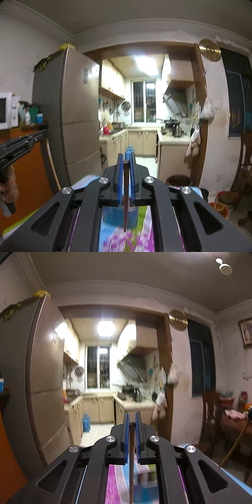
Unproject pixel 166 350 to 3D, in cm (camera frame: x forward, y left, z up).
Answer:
(156.9, -56.5, 39.0)

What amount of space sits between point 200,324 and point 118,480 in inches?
103.73

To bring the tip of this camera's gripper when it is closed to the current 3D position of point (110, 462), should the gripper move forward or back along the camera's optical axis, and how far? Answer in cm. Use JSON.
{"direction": "back", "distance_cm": 6.3}

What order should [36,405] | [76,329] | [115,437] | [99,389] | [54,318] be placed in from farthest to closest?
[99,389], [76,329], [54,318], [36,405], [115,437]

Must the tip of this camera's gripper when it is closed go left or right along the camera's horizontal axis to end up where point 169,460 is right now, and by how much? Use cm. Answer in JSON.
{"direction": "right", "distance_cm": 1.9}

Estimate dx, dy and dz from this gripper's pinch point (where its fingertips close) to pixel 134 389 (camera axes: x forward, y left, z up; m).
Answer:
(2.069, -0.142, -0.164)

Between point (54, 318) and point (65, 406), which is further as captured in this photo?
point (65, 406)

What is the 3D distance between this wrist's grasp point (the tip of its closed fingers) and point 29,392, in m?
0.726

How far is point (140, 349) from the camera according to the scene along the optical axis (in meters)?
1.945

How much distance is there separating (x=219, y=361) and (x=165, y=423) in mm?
1674

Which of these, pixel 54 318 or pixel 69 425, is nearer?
pixel 54 318

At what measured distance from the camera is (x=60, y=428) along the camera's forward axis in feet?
3.029

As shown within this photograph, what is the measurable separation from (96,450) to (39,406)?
80.9 cm

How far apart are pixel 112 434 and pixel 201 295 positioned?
231.5cm

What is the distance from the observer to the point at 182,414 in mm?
1541

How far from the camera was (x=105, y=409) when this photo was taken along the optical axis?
302.4 centimetres

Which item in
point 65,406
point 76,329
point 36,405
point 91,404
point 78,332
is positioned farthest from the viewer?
point 91,404

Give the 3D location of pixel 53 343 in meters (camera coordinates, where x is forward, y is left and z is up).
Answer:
(0.840, 0.613, 0.298)

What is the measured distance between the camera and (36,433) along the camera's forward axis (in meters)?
0.542

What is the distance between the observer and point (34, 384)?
23.32 inches

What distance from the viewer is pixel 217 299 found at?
1.309 m

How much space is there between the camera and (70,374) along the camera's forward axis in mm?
3230

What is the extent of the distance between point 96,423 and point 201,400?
8.598 feet

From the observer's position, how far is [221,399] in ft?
5.256

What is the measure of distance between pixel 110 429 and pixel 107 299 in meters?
2.678

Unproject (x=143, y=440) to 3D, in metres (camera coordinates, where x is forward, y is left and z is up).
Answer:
(0.079, -0.013, -0.046)
